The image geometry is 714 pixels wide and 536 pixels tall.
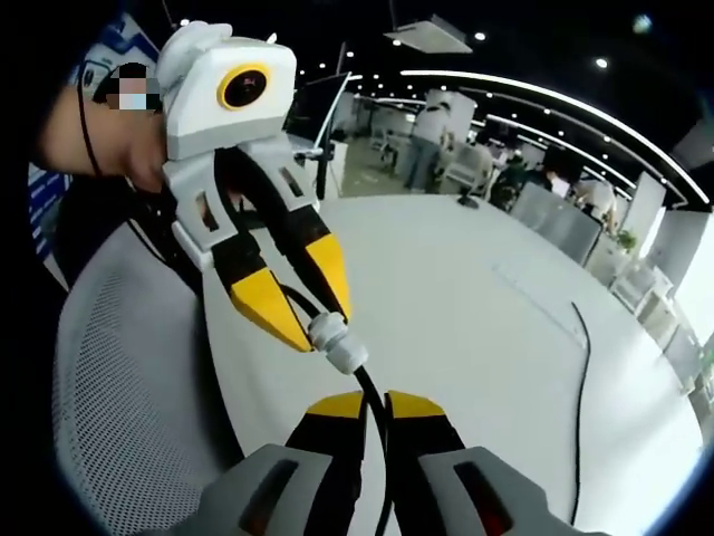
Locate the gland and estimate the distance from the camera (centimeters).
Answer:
(338,340), 11.0 centimeters

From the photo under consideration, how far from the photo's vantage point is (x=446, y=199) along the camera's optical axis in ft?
2.991

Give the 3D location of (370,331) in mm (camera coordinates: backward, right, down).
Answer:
(-313, 4, 73)

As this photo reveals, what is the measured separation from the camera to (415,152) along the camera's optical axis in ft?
10.220

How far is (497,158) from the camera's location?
2739 millimetres

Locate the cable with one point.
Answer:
[368,392]

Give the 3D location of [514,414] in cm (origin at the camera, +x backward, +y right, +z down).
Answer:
(-22.3, 19.0, 17.9)

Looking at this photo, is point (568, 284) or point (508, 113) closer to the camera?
point (568, 284)

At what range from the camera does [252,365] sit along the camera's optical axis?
0.777 feet

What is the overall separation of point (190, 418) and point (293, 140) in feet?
2.394

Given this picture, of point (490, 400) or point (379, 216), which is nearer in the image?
point (490, 400)

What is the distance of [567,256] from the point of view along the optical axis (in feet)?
2.470

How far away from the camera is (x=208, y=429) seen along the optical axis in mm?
165

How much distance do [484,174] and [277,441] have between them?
3.243 metres

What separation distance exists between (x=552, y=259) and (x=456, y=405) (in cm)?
75.2

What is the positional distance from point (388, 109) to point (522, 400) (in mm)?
5849

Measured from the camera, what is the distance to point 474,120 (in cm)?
430.8

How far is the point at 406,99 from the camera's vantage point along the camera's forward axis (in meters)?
4.372

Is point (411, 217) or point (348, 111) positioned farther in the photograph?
point (348, 111)
